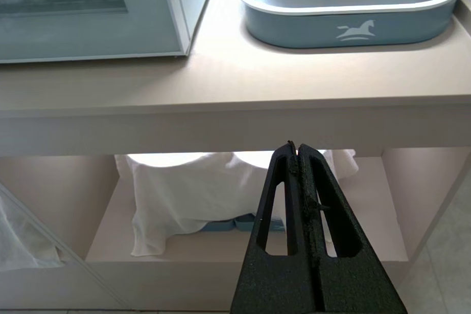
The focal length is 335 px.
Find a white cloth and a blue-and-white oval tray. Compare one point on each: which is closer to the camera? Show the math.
White cloth: at (181, 192), depth ≈ 76.3 cm
Blue-and-white oval tray: at (349, 23), depth ≈ 48.1 cm
Compare the depths: 48.1 < 76.3
Closer: blue-and-white oval tray
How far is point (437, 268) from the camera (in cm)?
118.8
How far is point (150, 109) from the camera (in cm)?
44.9
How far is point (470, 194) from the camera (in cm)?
135.9
